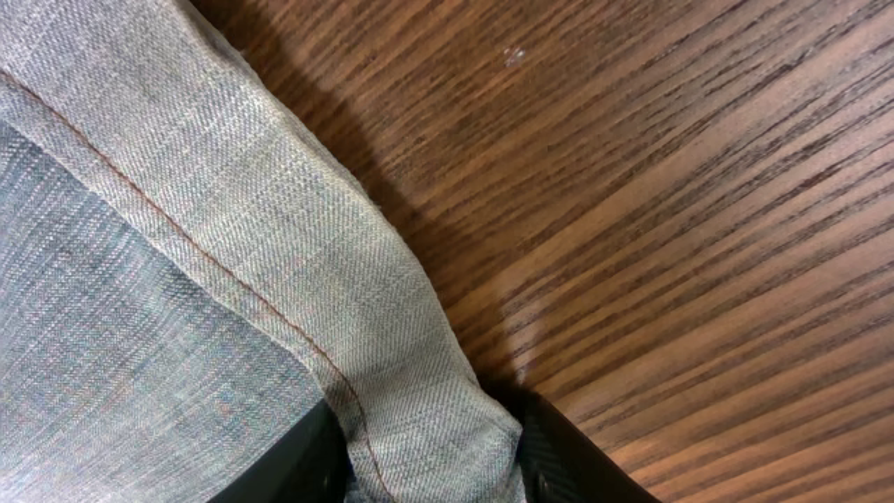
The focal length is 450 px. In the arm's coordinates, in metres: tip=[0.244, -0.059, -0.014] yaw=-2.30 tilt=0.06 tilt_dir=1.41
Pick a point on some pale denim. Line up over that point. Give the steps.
Pale denim: pixel (253, 264)
Going straight down, the gripper lands at: (441, 416)
Offset right in the picture ≈ -0.032 m
Offset up in the picture ≈ 0.037 m
Picture right, in the arm's axes = (cos(yaw), sin(yaw)) = (cos(-2.30), sin(-2.30)) = (-0.666, -0.746)
Picture up, in the arm's axes = (-sin(yaw), cos(yaw)) = (0.746, -0.666)
Move = offset right × picture right + offset up × picture up = -0.032 × (-0.666, -0.746) + 0.037 × (0.746, -0.666) = (0.049, -0.001) m
New position = tip + move = (0.244, -0.059) + (0.049, -0.001) = (0.293, -0.060) m
Distance to move = √(0.049² + (-0.001)²) = 0.049 m
Already lined up (within 0.02 m)? 0.049 ≥ 0.02, so no
